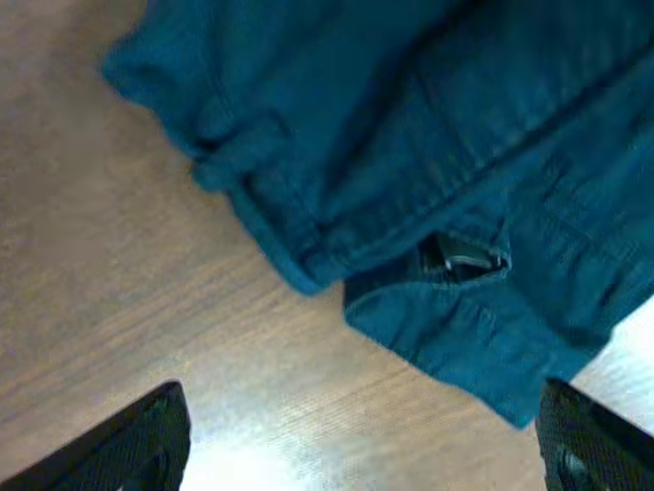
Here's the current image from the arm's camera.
A string stretched from the spot at <160, 94> to the spot at <21, 313> would measure 13.8cm.
A string stretched from the spot at <642, 308> to the spot at <322, 154> would measure 18.5cm.
A string stretched from the spot at <121, 130> to the spot at <126, 225> would measure 4.7cm.
